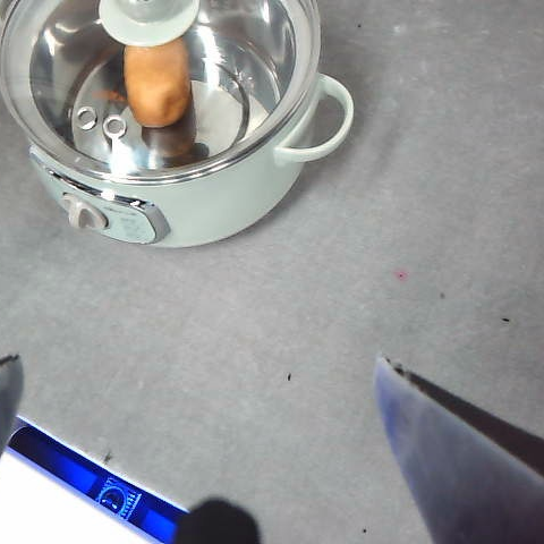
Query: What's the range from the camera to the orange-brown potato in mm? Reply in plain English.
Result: Its depth is about 396mm.
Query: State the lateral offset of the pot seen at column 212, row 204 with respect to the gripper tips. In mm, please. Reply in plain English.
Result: 3mm right to line up with the pot.
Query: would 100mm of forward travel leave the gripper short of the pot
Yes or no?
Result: yes
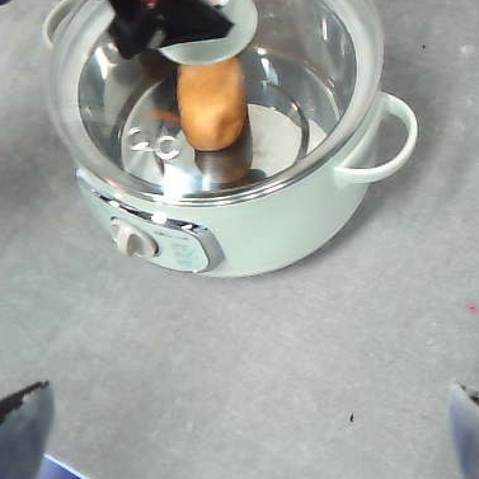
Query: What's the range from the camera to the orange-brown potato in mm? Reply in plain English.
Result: Its depth is about 422mm.
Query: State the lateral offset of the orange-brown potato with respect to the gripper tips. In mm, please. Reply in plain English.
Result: 37mm left to line up with the orange-brown potato.
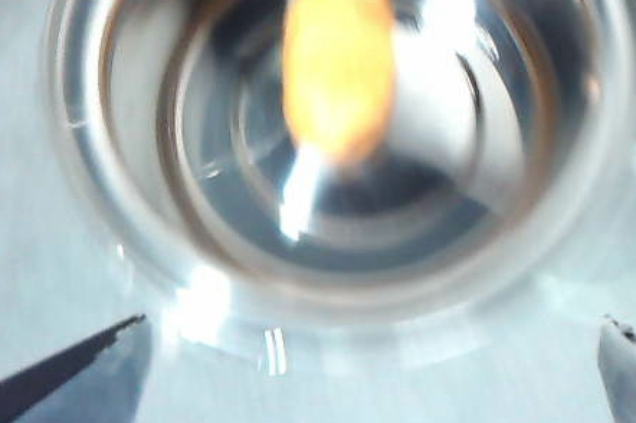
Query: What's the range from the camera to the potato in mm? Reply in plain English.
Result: Its depth is about 281mm.
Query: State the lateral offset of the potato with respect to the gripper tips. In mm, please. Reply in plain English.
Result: 21mm left to line up with the potato.
